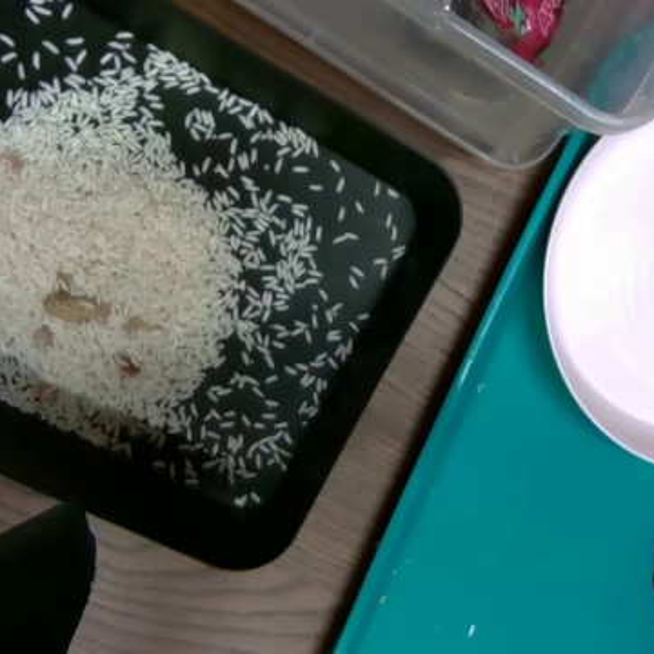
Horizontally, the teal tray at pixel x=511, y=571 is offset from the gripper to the right.
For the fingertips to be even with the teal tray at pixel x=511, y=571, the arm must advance 14.5 cm.
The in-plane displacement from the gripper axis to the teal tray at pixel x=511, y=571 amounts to 6.9 cm to the right and 17.2 cm down.
